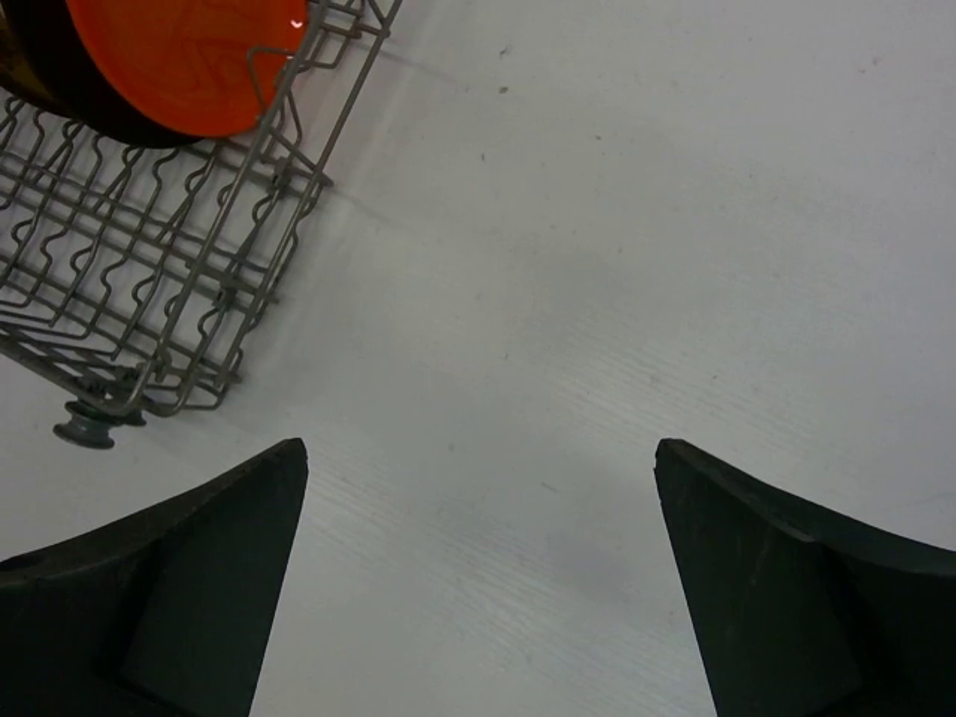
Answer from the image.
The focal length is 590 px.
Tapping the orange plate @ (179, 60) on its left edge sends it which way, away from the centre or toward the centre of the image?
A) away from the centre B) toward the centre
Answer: B
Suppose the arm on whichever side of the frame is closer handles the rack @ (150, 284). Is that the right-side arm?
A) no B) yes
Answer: A
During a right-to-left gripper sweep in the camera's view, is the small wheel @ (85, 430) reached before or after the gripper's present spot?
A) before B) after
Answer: B
